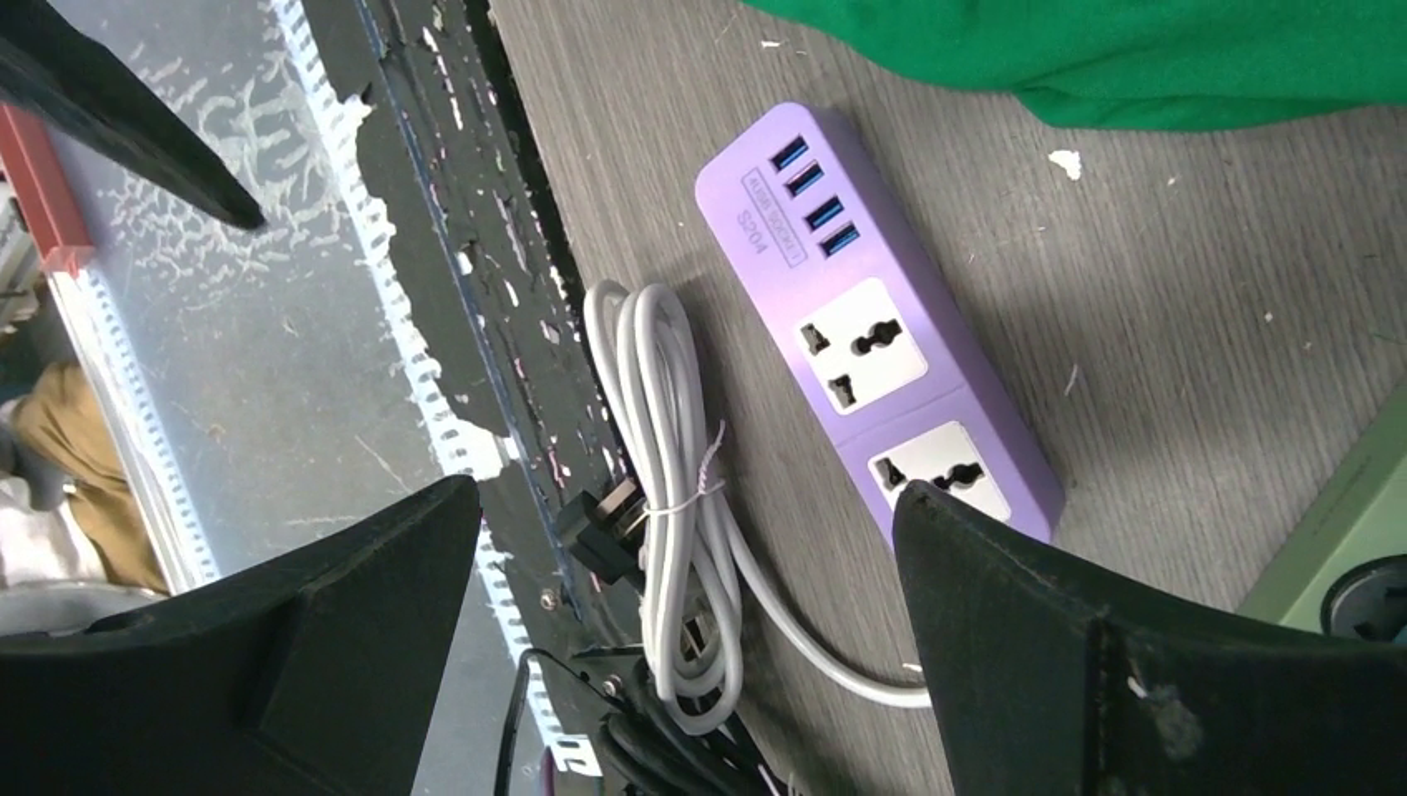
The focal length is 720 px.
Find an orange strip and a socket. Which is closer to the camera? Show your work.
Orange strip: at (37, 178), depth ≈ 54.6 cm
Socket: at (803, 214), depth ≈ 22.3 cm
Depths: 22.3 < 54.6
Closer to the camera: socket
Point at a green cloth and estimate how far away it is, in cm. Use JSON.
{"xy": [1145, 65], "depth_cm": 17.1}
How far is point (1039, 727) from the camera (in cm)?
8.6
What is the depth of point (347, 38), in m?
0.356
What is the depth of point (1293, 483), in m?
0.197
